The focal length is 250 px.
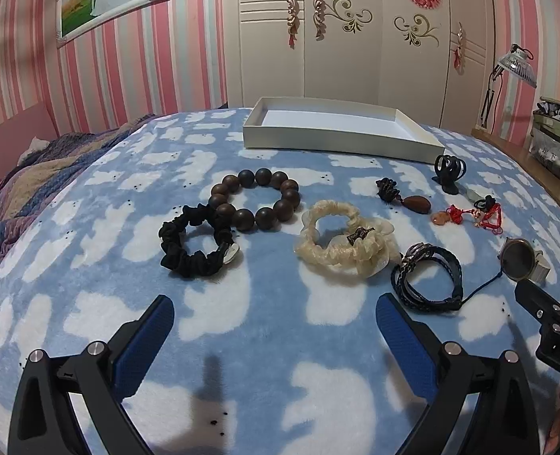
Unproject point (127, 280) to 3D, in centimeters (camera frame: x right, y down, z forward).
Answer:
(-12.2, 4.2, 16.7)

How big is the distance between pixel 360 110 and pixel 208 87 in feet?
5.059

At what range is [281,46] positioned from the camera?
3.170 ft

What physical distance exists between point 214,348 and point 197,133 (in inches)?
15.24

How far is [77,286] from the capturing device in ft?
0.512

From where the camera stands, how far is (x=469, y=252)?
193 mm

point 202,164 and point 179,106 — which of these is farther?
point 179,106

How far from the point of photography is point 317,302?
6.32 inches

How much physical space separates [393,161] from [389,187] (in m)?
0.121

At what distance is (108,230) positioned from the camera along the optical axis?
0.691 ft

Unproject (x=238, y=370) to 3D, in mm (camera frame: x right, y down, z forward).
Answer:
(-23, 81, 122)

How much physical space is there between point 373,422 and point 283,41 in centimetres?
131.9

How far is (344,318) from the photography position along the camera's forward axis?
0.150m

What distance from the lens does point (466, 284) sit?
0.164 metres

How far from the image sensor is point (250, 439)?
0.089 metres

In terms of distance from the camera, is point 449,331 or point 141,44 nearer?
point 449,331

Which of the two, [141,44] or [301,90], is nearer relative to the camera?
[301,90]

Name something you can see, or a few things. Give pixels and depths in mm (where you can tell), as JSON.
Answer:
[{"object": "braided dark bracelet", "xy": [428, 283]}, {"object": "frilly cream scrunchie", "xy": [343, 241]}, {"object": "ruched black scrunchie", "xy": [193, 248]}, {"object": "fleecy blue blanket", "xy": [273, 352], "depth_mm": 132}]
